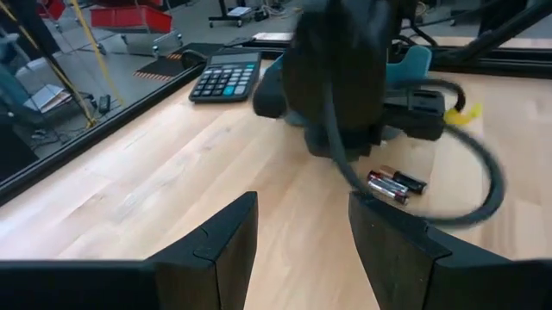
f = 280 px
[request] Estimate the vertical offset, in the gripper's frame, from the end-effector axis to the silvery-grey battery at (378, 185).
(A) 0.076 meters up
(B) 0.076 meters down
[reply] B
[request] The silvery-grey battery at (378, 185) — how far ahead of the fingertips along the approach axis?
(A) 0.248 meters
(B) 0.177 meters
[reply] B
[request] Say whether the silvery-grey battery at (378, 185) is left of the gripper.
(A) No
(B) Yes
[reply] A
